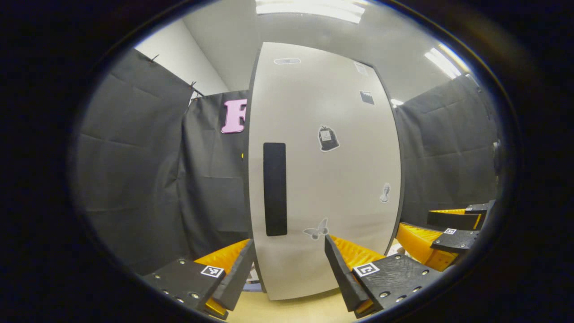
| the point at (214, 200) z-depth | 70 centimetres |
| range to the point at (258, 198) | 22 centimetres |
| the point at (219, 91) distance from lens | 163 centimetres |
| deeper of the point at (178, 153) and the point at (199, 110) | the point at (199, 110) |
| the point at (264, 56) camera depth | 25 centimetres |
| camera range to the point at (277, 85) | 24 centimetres |
